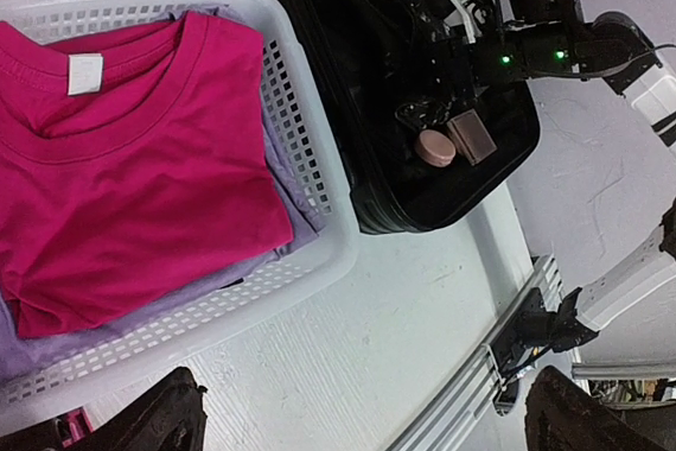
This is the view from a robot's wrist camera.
Prompt: With the gripper at the image centre, which of its sides is more likely to bump the white basket at (62, 14), left or right?
Response: left

Prompt: After turning this image 90 degrees to the right, is the white basket at (62, 14) in the bottom or top half?
Response: top

Prompt: In the camera view, which side of the round compact, left or right, faces toward the gripper?
Response: left

